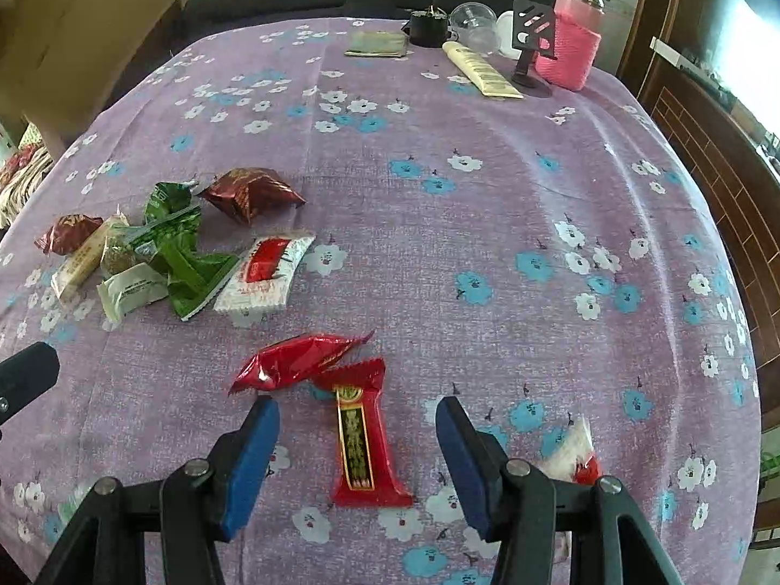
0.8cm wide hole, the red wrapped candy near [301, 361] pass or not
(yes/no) No
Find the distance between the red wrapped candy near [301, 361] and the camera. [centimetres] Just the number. 14
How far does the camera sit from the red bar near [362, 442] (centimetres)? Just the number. 13
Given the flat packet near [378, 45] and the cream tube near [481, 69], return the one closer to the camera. cream tube
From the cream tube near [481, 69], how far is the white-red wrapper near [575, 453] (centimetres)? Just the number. 40
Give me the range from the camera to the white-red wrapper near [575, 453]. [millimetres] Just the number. 130
